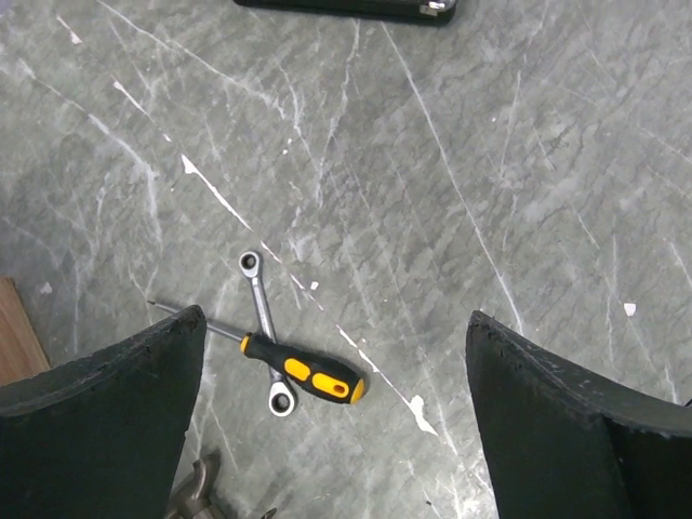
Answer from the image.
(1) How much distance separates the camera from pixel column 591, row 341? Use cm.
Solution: about 34.5 centimetres
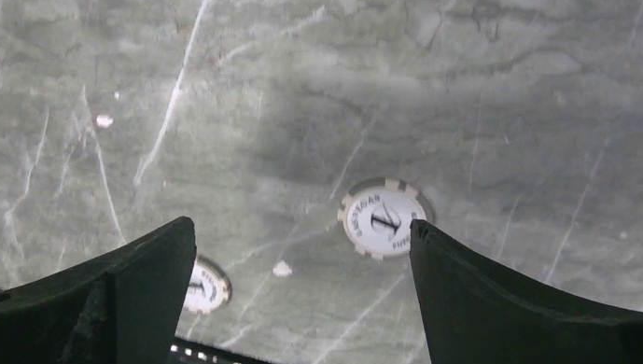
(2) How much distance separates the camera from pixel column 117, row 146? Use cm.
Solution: about 18.2 centimetres
